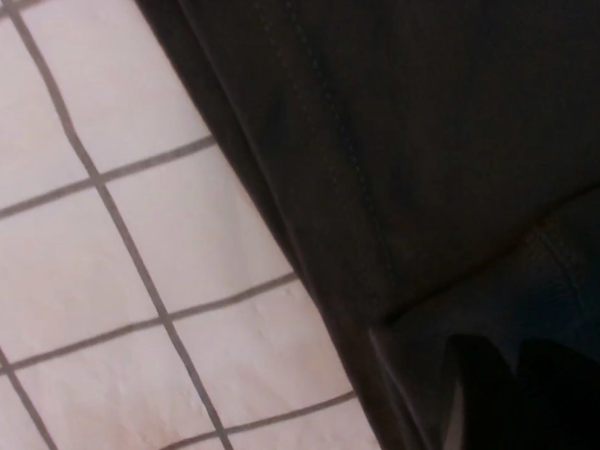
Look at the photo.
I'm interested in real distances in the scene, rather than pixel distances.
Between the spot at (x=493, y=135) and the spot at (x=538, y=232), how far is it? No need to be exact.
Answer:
1 inch
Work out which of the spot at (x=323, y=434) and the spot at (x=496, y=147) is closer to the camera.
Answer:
the spot at (x=496, y=147)
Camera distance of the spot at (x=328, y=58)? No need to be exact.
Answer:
5 inches
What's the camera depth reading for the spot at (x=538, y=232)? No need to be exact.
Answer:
6 inches
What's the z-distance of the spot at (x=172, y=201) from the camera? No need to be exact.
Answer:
6 inches
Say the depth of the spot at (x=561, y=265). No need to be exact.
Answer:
6 inches
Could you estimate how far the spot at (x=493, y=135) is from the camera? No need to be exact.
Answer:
5 inches
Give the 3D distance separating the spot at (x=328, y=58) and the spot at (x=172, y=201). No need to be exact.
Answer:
2 inches
